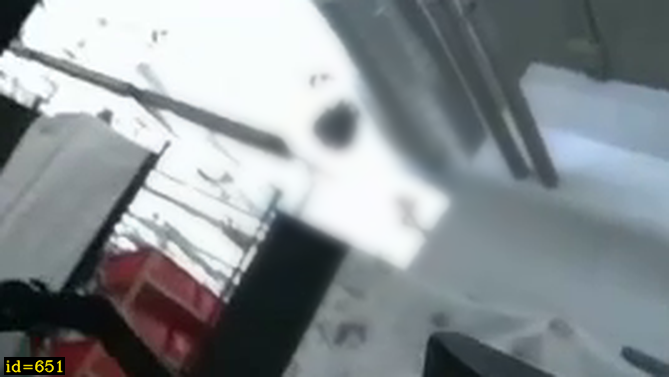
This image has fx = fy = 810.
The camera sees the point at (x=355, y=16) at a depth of 3.0 meters.
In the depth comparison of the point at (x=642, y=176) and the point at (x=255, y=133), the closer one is the point at (x=642, y=176).
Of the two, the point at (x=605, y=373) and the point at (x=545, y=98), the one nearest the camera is the point at (x=605, y=373).
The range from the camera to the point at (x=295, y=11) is 3.1 meters.
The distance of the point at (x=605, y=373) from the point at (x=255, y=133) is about 3.0 meters.
